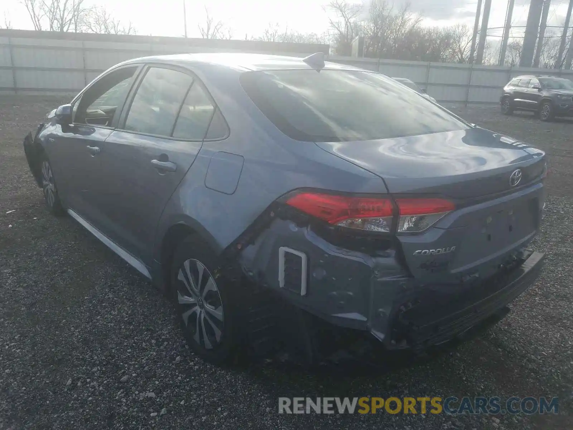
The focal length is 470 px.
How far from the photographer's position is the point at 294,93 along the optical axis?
8.66 feet

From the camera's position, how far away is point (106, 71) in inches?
149

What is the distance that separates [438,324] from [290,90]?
58.3 inches

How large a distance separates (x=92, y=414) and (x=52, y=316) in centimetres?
110

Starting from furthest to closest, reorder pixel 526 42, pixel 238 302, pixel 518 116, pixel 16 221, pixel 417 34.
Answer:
pixel 417 34 → pixel 526 42 → pixel 518 116 → pixel 16 221 → pixel 238 302

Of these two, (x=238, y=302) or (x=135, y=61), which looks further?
(x=135, y=61)

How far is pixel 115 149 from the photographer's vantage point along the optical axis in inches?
130

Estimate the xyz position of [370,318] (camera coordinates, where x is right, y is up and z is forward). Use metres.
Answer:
(0.34, -0.42, 1.92)

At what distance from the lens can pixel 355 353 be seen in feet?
6.59

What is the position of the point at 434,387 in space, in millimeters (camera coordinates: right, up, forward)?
(811, -944, 2578)

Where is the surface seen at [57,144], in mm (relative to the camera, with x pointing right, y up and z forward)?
(-2116, 649, 4355)

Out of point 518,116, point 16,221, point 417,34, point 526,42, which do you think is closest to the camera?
point 16,221

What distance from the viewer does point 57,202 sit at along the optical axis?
16.0 feet

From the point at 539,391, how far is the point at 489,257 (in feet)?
2.97

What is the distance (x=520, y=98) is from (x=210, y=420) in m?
20.6

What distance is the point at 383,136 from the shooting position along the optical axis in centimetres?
246

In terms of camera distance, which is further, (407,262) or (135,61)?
(135,61)

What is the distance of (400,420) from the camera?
2.36 metres

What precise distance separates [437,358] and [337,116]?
1388 mm

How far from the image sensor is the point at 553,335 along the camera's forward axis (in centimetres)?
307

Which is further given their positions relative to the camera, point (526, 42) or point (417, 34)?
point (417, 34)

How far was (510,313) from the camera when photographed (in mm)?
3307

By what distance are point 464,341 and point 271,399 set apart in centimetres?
102
